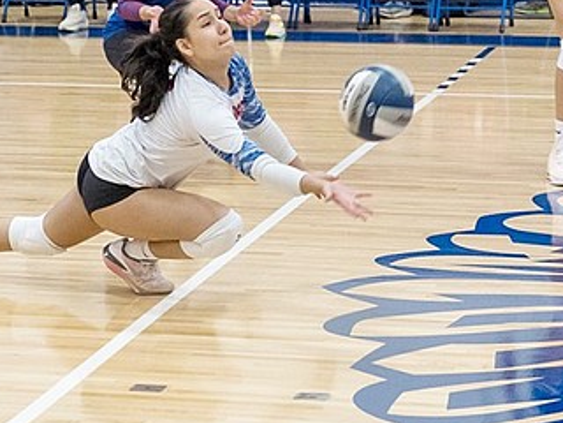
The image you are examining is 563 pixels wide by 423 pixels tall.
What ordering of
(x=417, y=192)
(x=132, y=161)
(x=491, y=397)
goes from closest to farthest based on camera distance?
1. (x=491, y=397)
2. (x=132, y=161)
3. (x=417, y=192)

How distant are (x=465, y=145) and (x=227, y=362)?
3936 mm

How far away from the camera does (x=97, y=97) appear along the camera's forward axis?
10.7 meters

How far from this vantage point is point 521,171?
26.8 feet

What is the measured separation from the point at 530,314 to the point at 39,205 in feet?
8.19

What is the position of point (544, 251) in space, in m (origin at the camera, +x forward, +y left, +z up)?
(6.53, -0.93, -0.14)

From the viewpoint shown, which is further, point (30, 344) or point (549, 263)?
point (549, 263)

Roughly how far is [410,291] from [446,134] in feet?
10.9

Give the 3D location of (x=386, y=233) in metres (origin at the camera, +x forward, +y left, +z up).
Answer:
(6.87, -0.39, -0.08)

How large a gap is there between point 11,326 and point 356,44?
338 inches

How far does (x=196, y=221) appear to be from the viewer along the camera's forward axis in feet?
18.8

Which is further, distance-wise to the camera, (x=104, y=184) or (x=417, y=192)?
(x=417, y=192)

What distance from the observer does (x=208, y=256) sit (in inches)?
232

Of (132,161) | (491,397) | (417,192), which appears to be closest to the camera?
(491,397)

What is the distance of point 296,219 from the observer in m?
7.23

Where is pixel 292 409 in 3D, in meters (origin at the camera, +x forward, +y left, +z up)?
(4.70, -0.03, -0.50)

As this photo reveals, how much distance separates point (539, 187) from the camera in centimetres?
777

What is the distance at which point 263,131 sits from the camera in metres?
6.27

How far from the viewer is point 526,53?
13156 millimetres

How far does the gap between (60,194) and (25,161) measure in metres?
0.86

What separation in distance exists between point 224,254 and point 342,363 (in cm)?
148

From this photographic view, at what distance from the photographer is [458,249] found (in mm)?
6577

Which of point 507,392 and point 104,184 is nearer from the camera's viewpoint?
point 507,392
